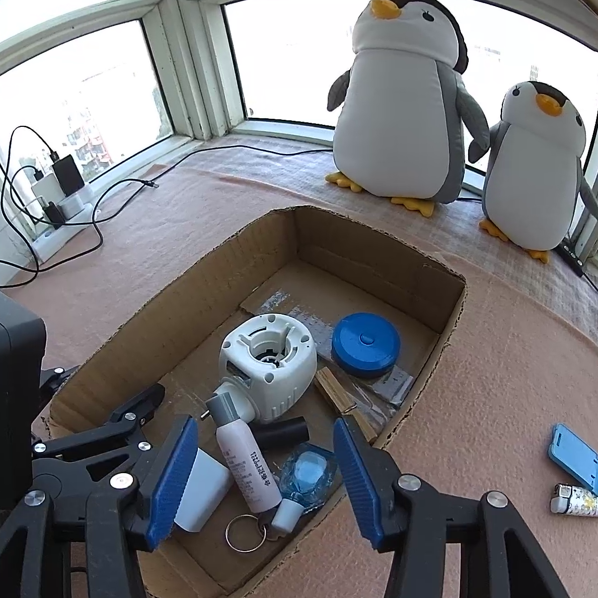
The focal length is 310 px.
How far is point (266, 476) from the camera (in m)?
0.162
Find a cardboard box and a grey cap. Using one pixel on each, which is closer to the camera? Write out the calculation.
Cardboard box: at (312, 265), depth ≈ 28.6 cm
Grey cap: at (222, 410), depth ≈ 17.2 cm
Compare the depths: 17.2 < 28.6
Answer: grey cap
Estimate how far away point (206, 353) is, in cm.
24.9
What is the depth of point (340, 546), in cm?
15.8
